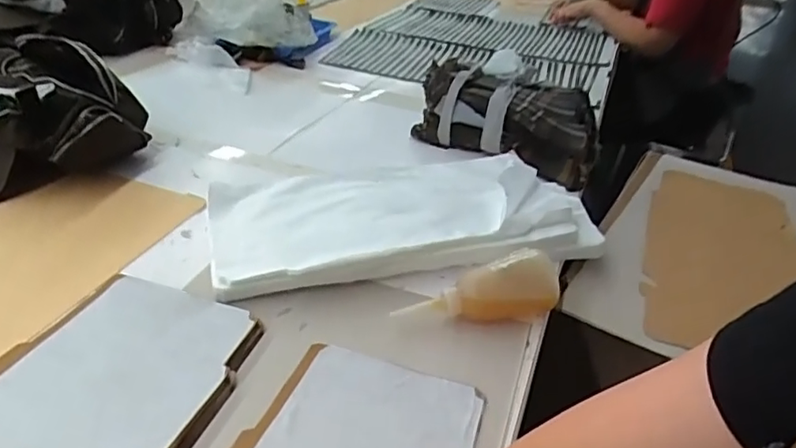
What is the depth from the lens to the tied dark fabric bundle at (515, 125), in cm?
95.2
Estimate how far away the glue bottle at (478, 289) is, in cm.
62.6
